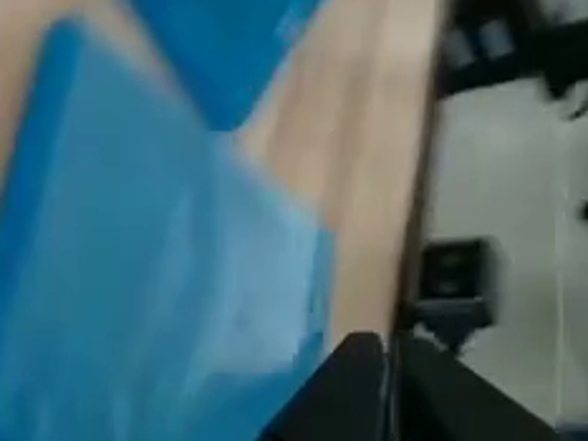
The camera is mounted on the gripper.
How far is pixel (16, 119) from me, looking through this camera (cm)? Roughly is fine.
20 cm

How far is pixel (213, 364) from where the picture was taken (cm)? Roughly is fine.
25 cm

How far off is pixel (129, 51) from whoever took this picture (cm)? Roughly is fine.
24 cm

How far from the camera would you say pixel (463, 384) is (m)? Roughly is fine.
0.09 m

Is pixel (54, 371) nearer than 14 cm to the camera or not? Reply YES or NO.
NO

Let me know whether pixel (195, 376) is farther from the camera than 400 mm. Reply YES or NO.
NO

